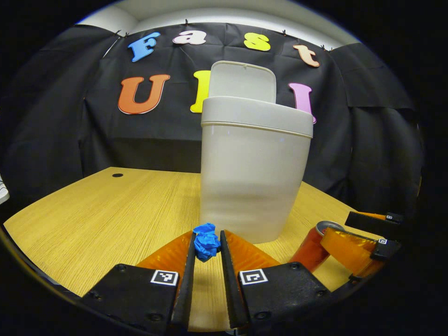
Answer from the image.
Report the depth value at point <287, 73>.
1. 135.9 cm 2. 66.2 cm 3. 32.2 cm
2
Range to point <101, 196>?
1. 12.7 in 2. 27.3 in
1
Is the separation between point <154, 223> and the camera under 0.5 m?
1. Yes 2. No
1
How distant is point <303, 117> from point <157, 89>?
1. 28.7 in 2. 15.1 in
1
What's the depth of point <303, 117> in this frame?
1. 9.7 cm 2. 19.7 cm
2
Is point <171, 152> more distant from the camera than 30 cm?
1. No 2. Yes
2
